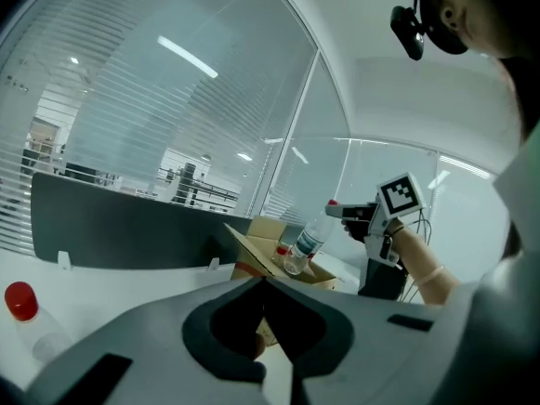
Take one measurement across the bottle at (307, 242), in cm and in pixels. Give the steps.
Actual span ≈ 5.8 cm
Opposite edges: (299, 236), (318, 250)
Span in the image = √((318 − 299)² + (250 − 236)²) = 24 px
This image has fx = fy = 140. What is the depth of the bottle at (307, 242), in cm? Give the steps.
Distance from the camera = focal length × actual span ÷ span in the image = 140 × 5.8 ÷ 24 = 33.8 cm
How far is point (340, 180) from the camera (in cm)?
168.4
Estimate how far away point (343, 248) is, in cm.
152.9
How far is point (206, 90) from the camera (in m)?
0.405
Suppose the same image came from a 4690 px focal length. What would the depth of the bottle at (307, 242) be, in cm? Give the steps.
Distance from the camera = focal length × actual span ÷ span in the image = 4690 × 5.8 ÷ 24 = 1133.4 cm
